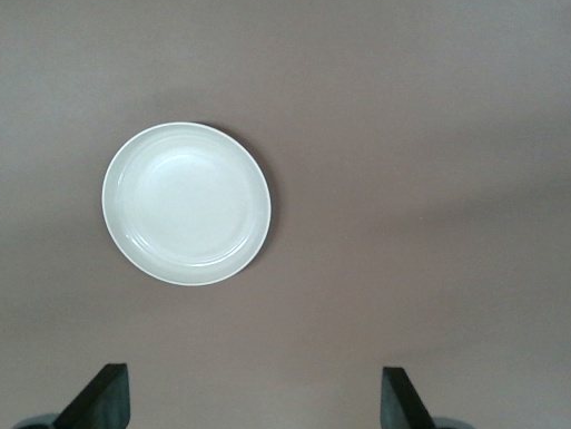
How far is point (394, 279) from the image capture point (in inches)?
21.52

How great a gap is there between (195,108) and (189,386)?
0.38 m

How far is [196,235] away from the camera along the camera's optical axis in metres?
0.53

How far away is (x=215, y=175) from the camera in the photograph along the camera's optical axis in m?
0.51

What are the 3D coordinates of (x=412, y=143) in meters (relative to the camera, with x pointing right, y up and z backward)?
(0.147, 0.083, -0.499)

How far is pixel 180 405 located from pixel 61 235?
11.40 inches

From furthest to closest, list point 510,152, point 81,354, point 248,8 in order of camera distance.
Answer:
point 81,354 → point 510,152 → point 248,8

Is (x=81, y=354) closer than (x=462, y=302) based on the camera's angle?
No

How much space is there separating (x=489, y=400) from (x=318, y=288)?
0.29 metres

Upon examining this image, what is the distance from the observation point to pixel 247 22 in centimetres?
47.0

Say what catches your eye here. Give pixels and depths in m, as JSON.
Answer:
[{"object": "beige plate", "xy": [186, 203], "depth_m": 0.523}]

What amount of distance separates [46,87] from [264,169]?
26.9 cm

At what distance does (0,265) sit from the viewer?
1.847 ft

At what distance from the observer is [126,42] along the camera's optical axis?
480 mm

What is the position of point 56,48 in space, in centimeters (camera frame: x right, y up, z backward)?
(-25.8, 18.7, -48.4)

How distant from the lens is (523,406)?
0.59 metres

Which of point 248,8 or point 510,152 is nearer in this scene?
point 248,8

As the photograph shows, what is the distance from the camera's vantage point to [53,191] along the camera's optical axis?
1.743 feet
